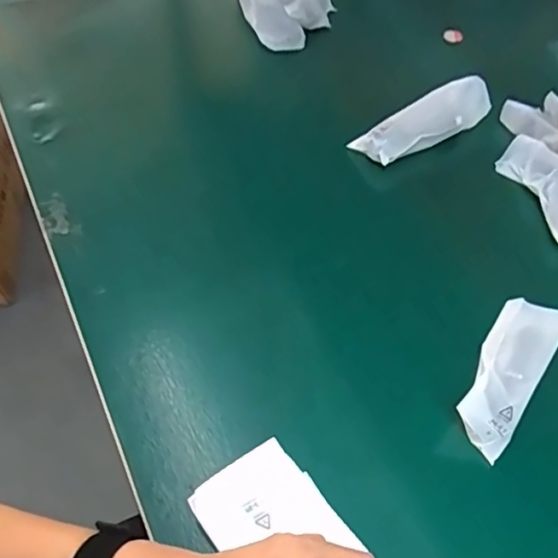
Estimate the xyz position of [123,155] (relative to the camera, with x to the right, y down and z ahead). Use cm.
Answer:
(-16.6, -12.1, 70.8)

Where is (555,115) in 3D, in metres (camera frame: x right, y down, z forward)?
(0.302, -0.166, 0.661)

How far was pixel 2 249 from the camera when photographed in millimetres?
1549

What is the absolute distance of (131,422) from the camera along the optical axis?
0.474m

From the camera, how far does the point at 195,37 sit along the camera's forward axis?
0.970 m

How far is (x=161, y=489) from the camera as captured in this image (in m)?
0.427

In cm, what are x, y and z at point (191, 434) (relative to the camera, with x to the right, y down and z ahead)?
(-6.8, 12.8, 45.6)

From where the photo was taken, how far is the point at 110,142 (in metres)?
0.723

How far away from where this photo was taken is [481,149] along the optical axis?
26.47 inches

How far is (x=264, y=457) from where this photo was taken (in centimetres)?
41.4

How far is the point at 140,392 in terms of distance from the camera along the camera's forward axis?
487 mm

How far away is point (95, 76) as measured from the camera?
2.638 ft
